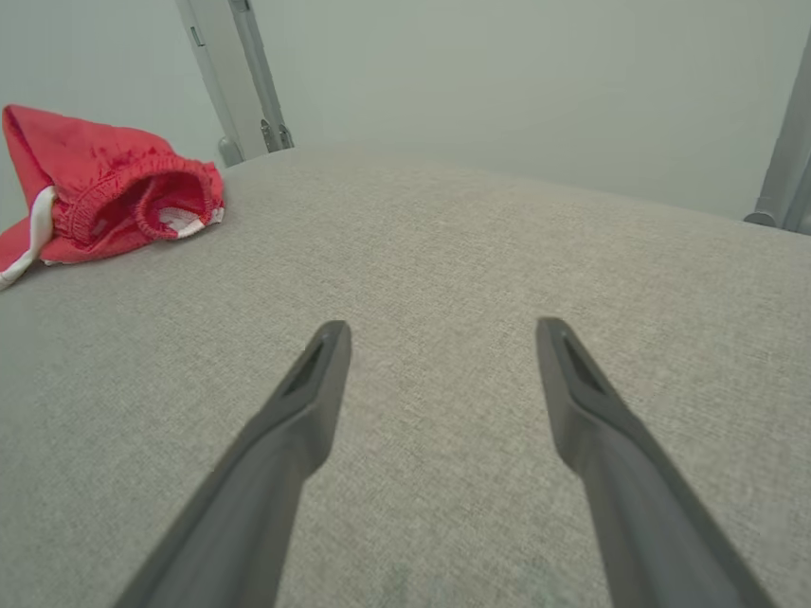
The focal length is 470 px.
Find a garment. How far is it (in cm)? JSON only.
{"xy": [117, 191], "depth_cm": 34.9}
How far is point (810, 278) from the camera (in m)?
0.257
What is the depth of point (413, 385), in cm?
22.4
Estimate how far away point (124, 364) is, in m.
0.274
